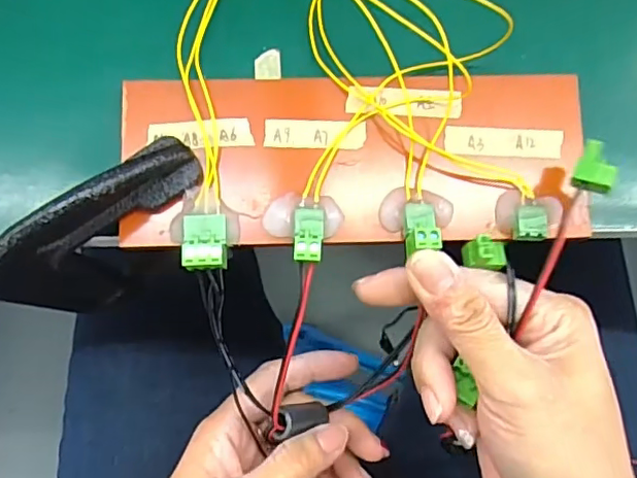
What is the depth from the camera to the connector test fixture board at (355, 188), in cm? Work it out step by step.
Opposite edges: (121, 156), (583, 147)
Real size parallel to the image plane ≈ 19.2 cm
Size in the image = √((583 − 121)² + (156 − 147)²) = 462 px
Focal length ≈ 600 px
Depth = focal length × real size ÷ size in the image = 600 × 19.2 ÷ 462 = 24.9 cm
